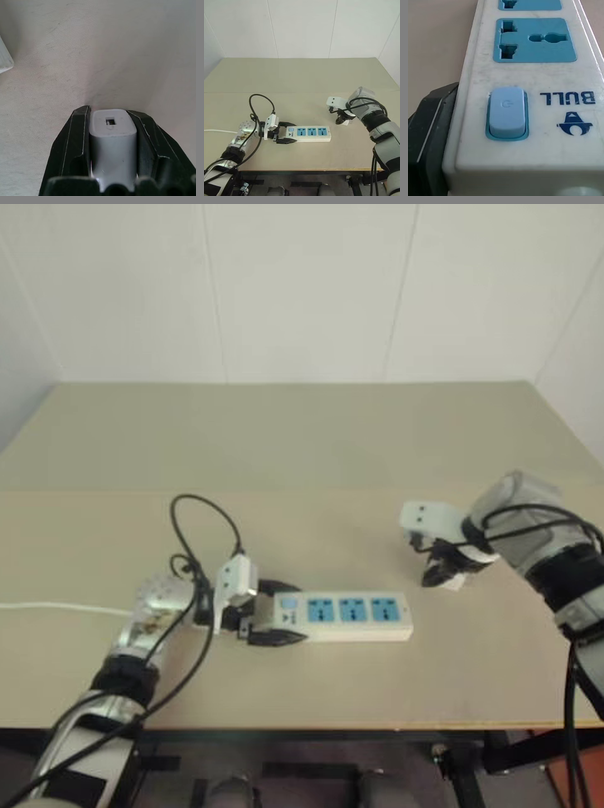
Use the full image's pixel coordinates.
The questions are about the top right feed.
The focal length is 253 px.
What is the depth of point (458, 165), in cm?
6.6
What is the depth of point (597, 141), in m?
0.070
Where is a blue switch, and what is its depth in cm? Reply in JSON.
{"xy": [506, 111], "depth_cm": 7.5}
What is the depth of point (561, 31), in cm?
11.0
